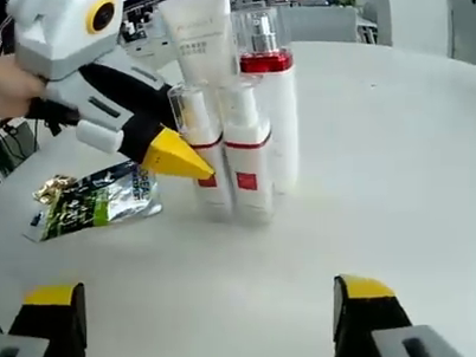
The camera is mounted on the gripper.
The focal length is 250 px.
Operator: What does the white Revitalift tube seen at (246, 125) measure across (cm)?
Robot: About 2.8 cm, judging by the image.
